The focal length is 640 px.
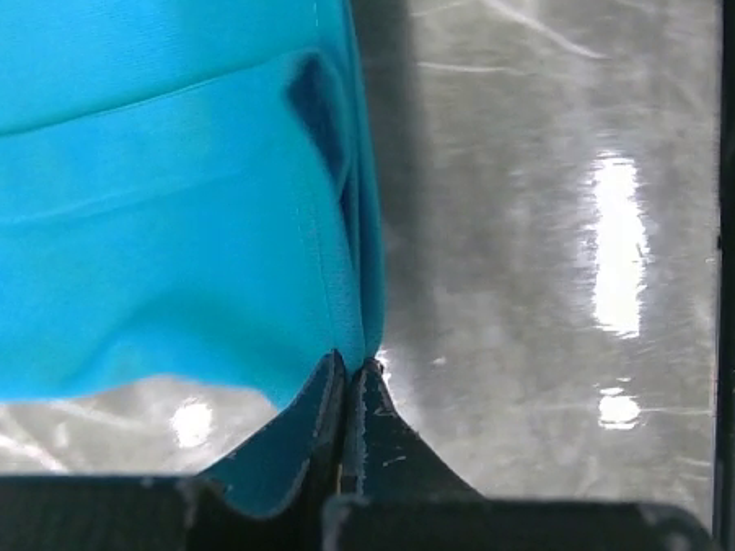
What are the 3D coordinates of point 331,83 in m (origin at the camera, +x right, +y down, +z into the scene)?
(-0.010, -0.053, 0.180)

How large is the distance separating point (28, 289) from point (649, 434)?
0.203 metres

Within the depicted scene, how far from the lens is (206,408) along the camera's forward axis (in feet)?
0.702

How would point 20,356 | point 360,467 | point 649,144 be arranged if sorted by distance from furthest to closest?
point 20,356, point 649,144, point 360,467

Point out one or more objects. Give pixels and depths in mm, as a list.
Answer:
- cloth [106, 147]: 195 mm

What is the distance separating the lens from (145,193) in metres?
0.196

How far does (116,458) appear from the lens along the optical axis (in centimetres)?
22.4

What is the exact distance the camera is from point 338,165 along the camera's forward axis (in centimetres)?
18.2

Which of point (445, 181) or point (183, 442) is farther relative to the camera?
point (183, 442)

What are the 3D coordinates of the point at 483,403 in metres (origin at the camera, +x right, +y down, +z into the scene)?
(0.036, 0.040, 0.198)

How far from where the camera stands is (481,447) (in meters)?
0.202

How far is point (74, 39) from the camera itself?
189mm

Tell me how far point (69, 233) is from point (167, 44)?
6.7 centimetres

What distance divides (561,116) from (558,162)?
0.012 metres

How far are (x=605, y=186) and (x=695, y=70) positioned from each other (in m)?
0.037

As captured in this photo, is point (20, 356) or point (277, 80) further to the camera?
point (20, 356)

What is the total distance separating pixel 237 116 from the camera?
187 mm

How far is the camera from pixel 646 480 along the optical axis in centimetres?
19.6
